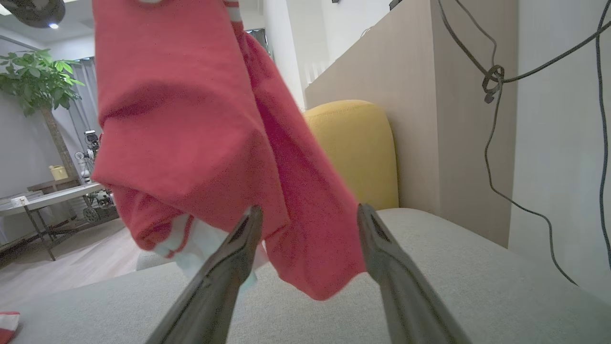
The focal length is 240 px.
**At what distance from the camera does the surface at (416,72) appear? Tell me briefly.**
Relative to the camera, the surface at (416,72) sits at a depth of 59.4 centimeters.

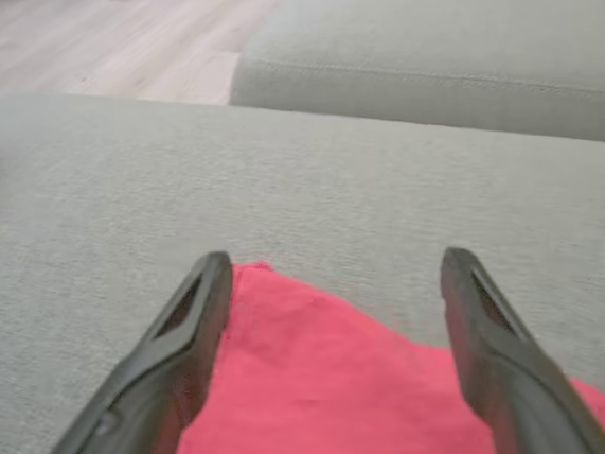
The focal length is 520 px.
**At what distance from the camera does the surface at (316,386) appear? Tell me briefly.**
Relative to the camera, the surface at (316,386) sits at a depth of 20.8 centimeters.

